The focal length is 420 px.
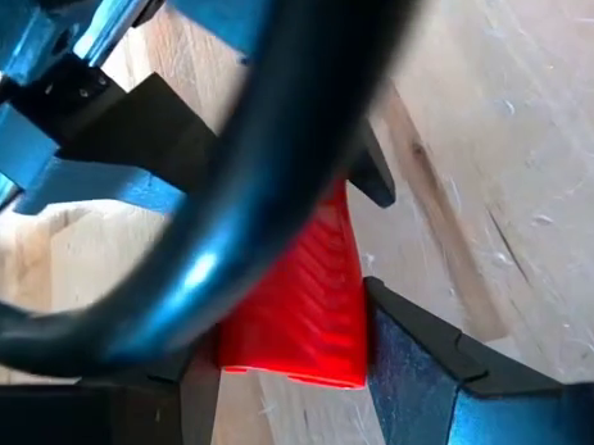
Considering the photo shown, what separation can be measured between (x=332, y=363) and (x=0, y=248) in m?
0.291

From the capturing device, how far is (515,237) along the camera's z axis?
13.1 centimetres

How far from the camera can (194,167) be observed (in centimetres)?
12.1

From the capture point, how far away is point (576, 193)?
0.127m

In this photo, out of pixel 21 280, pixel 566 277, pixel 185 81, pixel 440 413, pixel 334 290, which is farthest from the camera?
pixel 21 280

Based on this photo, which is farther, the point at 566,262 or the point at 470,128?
the point at 470,128

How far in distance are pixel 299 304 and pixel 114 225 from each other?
167 millimetres

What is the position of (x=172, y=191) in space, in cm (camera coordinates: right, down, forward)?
(-3.5, -0.9, 11.3)

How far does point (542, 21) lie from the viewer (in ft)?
0.475

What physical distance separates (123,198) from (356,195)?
0.277 feet

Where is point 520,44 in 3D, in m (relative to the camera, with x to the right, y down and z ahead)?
(0.074, -0.060, 0.146)

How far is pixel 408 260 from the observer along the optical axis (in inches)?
5.67

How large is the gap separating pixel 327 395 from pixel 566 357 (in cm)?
7.2

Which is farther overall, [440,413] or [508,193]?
[508,193]

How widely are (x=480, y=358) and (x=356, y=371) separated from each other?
0.094ft

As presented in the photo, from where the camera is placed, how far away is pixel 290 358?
87 millimetres

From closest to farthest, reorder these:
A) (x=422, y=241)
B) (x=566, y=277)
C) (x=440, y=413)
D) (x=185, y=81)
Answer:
(x=440, y=413) < (x=566, y=277) < (x=422, y=241) < (x=185, y=81)

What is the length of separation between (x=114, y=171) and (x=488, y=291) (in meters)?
0.114

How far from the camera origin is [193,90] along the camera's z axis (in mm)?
221

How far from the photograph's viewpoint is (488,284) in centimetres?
13.1

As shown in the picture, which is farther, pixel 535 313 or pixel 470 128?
pixel 470 128

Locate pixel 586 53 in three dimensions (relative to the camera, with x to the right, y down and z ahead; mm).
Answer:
(88, -52, 136)

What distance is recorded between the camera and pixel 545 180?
0.433ft
